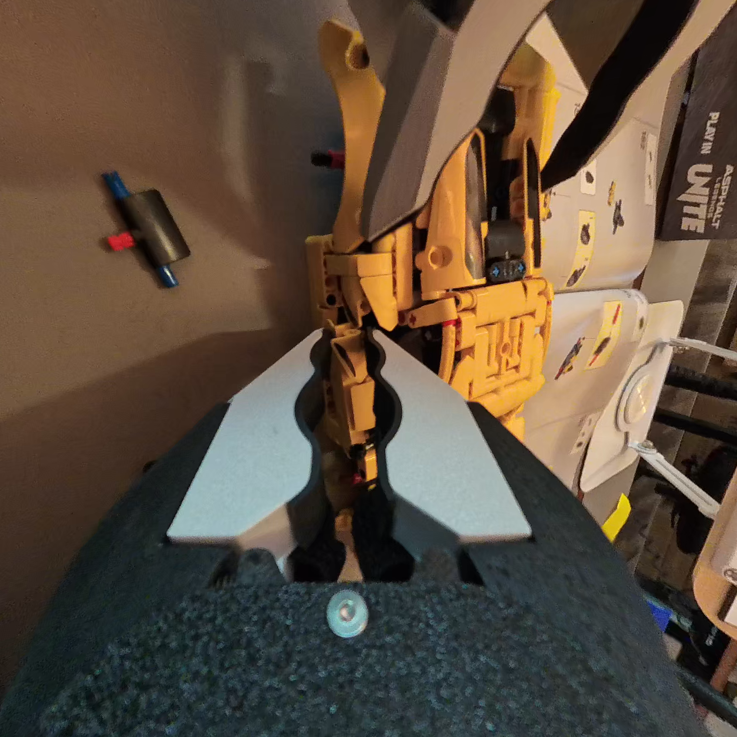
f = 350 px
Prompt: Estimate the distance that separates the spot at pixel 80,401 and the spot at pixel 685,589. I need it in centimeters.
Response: 492.3 cm

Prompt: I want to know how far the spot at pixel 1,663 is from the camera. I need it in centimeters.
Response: 13.5 cm

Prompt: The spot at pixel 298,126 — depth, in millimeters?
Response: 147 mm

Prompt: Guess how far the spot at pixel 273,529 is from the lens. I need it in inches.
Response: 2.6 in

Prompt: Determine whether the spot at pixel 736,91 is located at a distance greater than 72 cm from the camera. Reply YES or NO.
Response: NO

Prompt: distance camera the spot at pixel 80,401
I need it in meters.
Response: 0.128 m

